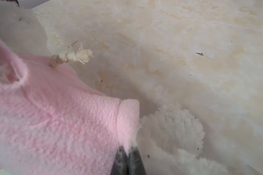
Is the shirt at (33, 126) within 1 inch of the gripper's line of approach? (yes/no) no
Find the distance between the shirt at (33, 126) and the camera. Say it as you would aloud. three inches
